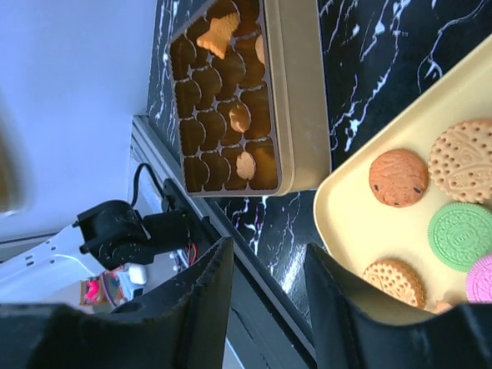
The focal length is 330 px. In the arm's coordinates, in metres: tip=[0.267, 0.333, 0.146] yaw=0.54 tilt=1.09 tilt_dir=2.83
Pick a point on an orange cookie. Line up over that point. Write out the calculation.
Orange cookie: at (397, 174)
Spot straight below the gripper: (412, 214)
Offset right in the picture ≈ -0.009 m
Offset up in the picture ≈ 0.028 m
Picture right, in the arm's axes = (cos(yaw), sin(yaw)) = (cos(0.54), sin(0.54)) = (0.858, 0.514)
Picture up, in the arm's axes = (-sin(yaw), cos(yaw)) = (-0.514, 0.858)
Move = offset right × picture right + offset up × picture up = -0.009 × (0.858, 0.514) + 0.028 × (-0.514, 0.858) = (-0.022, 0.019) m
Goal = tip + move = (0.267, 0.333) + (-0.022, 0.019) = (0.245, 0.352) m
Length of the move = √((-0.022)² + 0.019²) = 0.029 m
Lined up before the move (within 0.02 m)? 0.029 ≥ 0.02, so no
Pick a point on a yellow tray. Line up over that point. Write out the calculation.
Yellow tray: at (362, 231)
Spot straight below the gripper: (412, 214)
Offset right in the picture ≈ -0.042 m
Offset up in the picture ≈ -0.019 m
Picture right, in the arm's axes = (cos(yaw), sin(yaw)) = (cos(0.54), sin(0.54)) = (0.858, 0.514)
Picture up, in the arm's axes = (-sin(yaw), cos(yaw)) = (-0.514, 0.858)
Move = offset right × picture right + offset up × picture up = -0.042 × (0.858, 0.514) + (-0.019) × (-0.514, 0.858) = (-0.026, -0.038) m
Goal = tip + move = (0.267, 0.333) + (-0.026, -0.038) = (0.241, 0.295) m
Length of the move = √((-0.026)² + (-0.038)²) = 0.046 m
Lined up before the move (within 0.02 m)? 0.046 ≥ 0.02, so no
